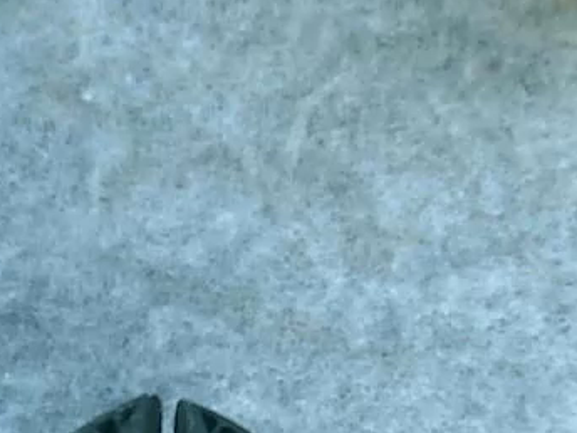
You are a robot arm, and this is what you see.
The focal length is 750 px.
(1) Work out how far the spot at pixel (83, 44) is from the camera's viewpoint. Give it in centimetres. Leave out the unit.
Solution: 14.5
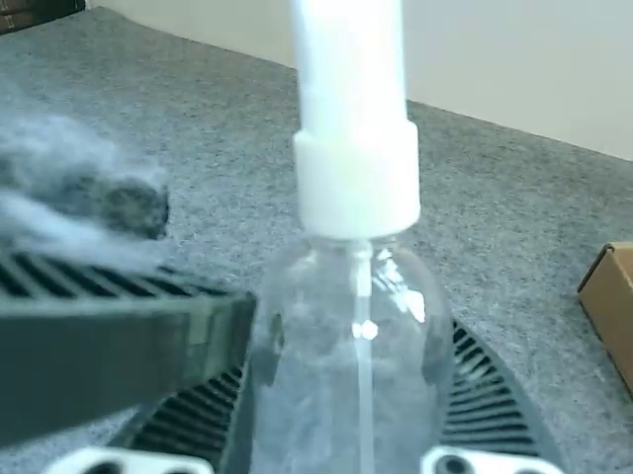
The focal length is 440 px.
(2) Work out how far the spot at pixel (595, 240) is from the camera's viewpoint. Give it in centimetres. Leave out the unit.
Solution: 30.3
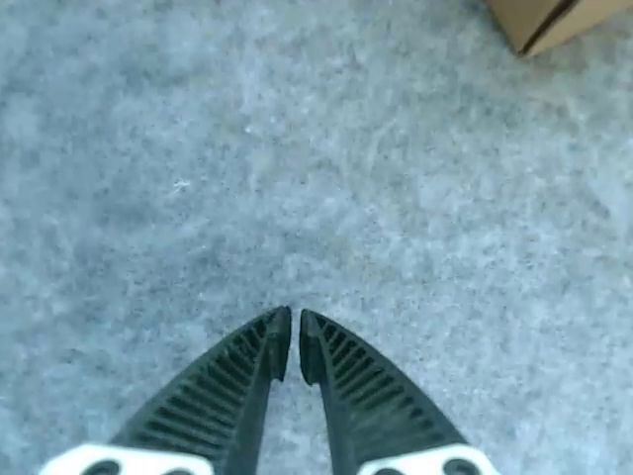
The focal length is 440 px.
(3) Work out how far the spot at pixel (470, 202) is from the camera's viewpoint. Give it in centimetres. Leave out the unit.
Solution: 14.5
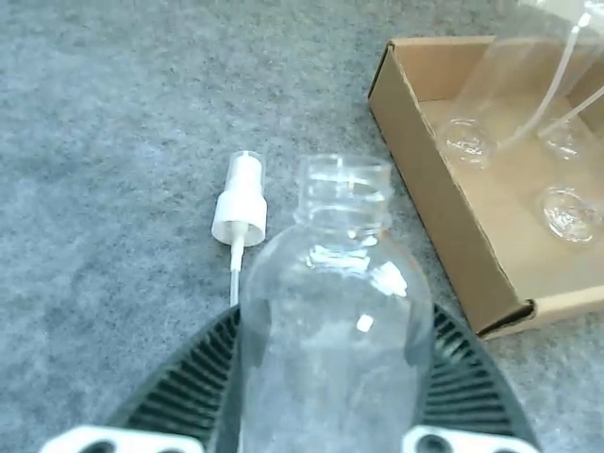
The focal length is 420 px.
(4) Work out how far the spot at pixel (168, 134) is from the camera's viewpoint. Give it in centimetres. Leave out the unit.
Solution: 21.7
